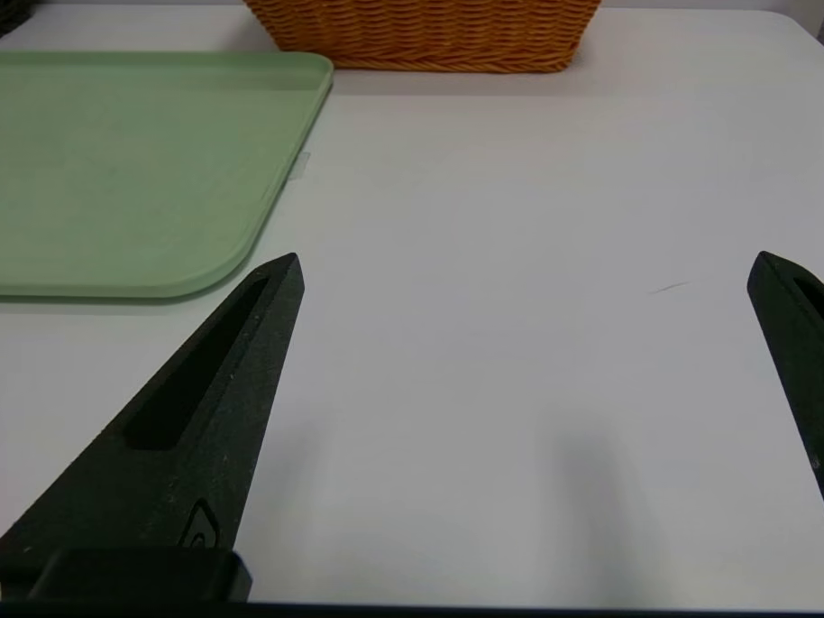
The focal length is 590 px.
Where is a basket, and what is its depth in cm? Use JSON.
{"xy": [390, 19], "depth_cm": 41.8}
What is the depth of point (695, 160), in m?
0.36
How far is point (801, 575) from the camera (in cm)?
17.6
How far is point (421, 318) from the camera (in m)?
0.26
